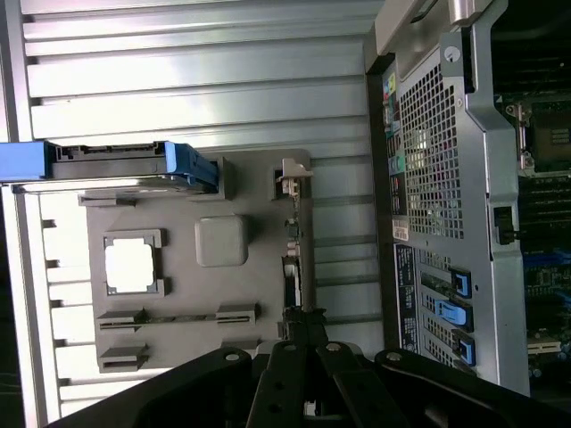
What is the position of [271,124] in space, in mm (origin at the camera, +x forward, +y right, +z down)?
(345, -13, -92)

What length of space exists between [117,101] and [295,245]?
232 mm

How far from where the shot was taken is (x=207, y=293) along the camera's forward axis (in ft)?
1.133

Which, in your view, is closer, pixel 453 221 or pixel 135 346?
pixel 453 221

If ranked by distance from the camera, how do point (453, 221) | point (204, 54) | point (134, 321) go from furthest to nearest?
point (204, 54) → point (134, 321) → point (453, 221)

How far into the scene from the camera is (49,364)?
1.136 feet

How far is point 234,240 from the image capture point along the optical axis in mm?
203

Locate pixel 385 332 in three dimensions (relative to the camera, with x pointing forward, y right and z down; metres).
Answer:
(0.341, 0.099, 0.111)

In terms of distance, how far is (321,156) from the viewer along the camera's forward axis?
346 mm

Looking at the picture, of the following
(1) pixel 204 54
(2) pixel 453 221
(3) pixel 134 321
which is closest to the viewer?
(2) pixel 453 221

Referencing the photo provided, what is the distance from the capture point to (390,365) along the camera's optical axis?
98 millimetres

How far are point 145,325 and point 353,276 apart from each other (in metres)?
0.201

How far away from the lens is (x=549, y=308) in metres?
0.336

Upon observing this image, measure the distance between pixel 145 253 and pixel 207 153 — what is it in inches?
4.39

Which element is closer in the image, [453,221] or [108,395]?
[453,221]

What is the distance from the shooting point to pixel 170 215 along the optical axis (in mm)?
343

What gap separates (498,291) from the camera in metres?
0.182

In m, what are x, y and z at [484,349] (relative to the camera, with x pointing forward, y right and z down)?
(0.194, 0.111, 0.073)

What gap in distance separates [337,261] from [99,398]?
10.91 inches

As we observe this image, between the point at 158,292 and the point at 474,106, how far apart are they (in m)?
0.296

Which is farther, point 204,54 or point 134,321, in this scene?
point 204,54

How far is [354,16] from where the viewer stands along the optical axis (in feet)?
1.118

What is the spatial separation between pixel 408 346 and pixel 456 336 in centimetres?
12.1
